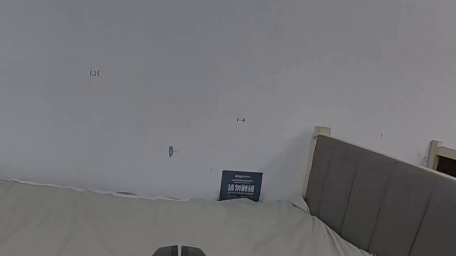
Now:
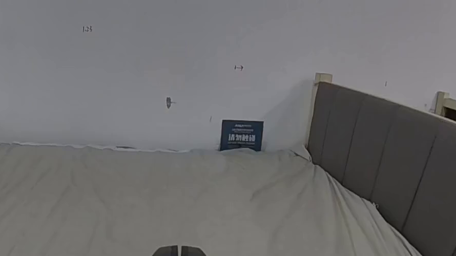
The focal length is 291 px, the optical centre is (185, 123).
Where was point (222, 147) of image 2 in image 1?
[222, 197]
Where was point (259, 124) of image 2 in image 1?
[258, 175]
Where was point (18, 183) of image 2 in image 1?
[20, 223]
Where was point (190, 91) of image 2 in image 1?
[192, 141]
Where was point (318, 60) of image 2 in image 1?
[316, 115]
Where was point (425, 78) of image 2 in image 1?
[419, 129]
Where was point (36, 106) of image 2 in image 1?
[37, 145]
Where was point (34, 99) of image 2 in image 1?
[36, 138]
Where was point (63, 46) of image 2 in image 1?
[70, 88]
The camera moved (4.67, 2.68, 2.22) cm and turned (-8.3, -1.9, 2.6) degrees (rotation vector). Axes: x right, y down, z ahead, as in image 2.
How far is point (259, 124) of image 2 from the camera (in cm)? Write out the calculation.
Same point in image 1: (258, 175)
Lens distortion: small
Without the rotation = (258, 175) rotated by (8.3, 1.9, -2.6) degrees = (269, 129)
Disparity in x = 269 − 259 = 10 px
Pixels from centre = 269 − 185 = 84 px
Depth = (focal length × move right − pixels from centre × move ahead) ÷ disparity = (291 × 4.67 − 84 × 2.22) ÷ 10 = (1358.97 − 186.48) ÷ 10 = 1172.49 ÷ 10 = 117.2 cm
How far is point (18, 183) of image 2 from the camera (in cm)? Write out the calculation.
Same point in image 1: (20, 223)
Lens distortion: too large to triangulate
Depth by eye ≈ 73.8 cm
